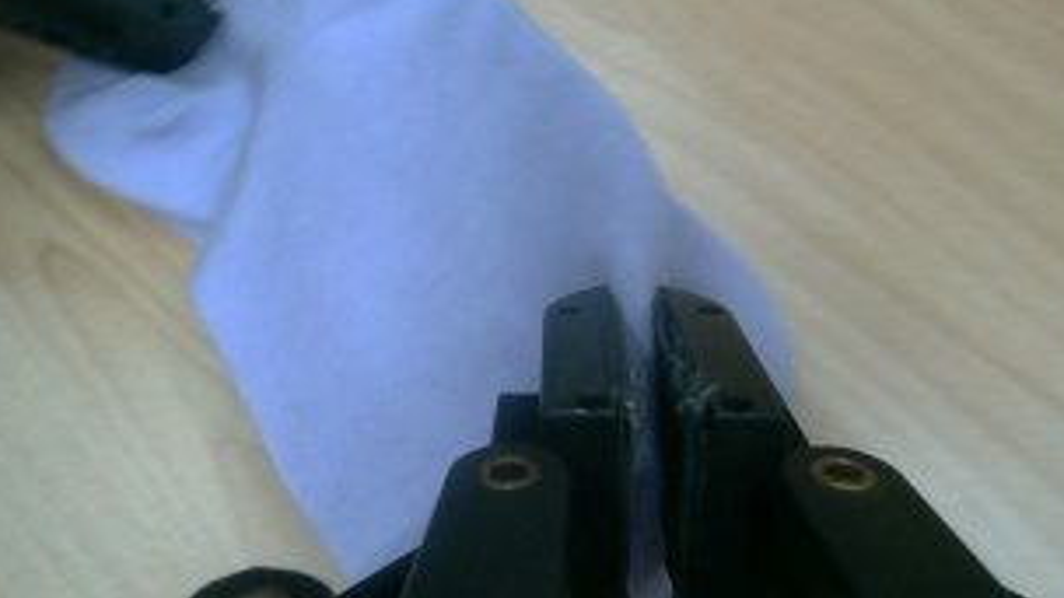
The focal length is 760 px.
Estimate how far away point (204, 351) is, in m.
0.154
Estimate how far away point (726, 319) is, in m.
0.098
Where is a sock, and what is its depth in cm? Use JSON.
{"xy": [400, 169], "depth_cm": 14.9}
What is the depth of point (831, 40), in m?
0.184
